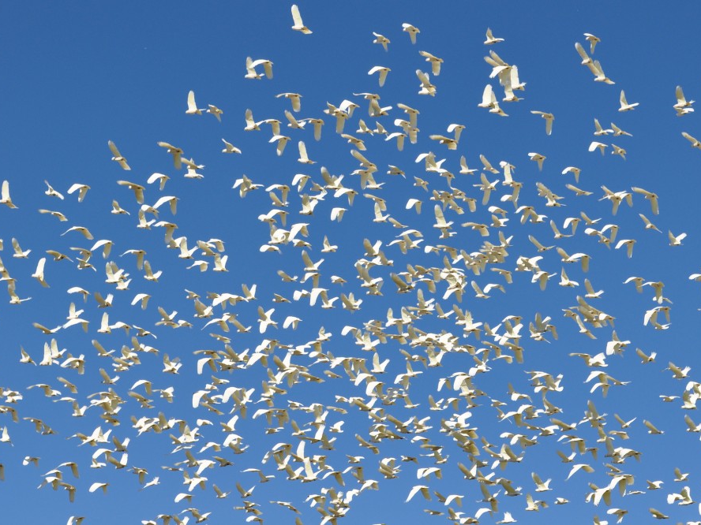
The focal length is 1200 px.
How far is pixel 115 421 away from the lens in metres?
31.9

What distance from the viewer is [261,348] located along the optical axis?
30909mm

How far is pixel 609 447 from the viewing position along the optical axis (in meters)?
31.4

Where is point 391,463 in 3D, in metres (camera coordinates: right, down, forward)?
(1.09, 5.37, 32.19)

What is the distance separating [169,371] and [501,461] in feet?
30.5

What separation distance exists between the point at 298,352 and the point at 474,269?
5097mm

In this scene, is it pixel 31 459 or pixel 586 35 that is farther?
pixel 31 459

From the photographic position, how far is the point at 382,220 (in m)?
31.3

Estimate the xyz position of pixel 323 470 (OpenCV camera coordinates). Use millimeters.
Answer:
(-726, 5549, 32121)

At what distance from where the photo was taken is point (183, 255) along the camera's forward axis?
31881 mm

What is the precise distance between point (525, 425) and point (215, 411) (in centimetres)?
829

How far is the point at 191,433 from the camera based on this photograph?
3238 centimetres

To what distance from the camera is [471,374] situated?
31363 mm

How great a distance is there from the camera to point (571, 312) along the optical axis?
3092 cm

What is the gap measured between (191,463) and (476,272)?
373 inches

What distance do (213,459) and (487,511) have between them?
7313 mm

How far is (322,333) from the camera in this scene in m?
31.3

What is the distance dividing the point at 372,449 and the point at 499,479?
3.47 metres

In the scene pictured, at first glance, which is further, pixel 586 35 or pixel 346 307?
pixel 346 307

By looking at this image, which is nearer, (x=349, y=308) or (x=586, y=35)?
(x=586, y=35)

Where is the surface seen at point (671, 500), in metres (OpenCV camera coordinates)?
(7.80, 5.80, 29.31)
